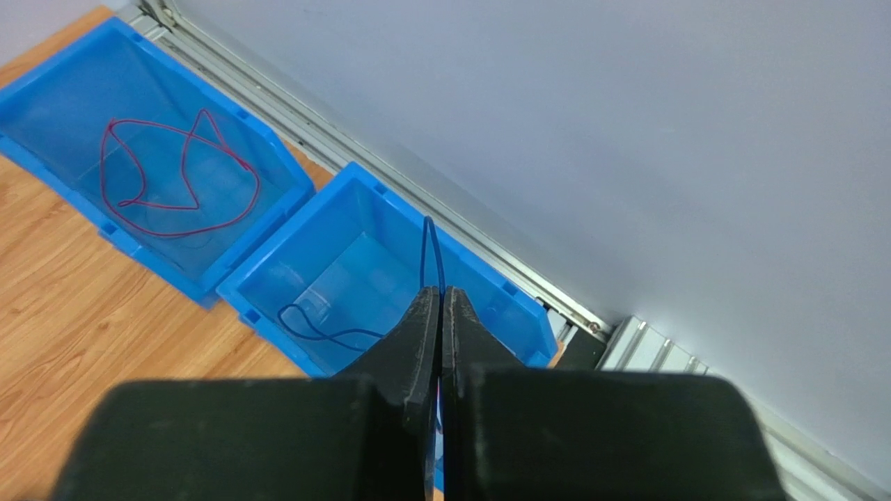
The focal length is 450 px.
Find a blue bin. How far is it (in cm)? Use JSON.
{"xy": [109, 78], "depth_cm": 43.7}
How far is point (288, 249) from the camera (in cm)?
36.4
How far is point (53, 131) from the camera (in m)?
0.43
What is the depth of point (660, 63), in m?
0.24
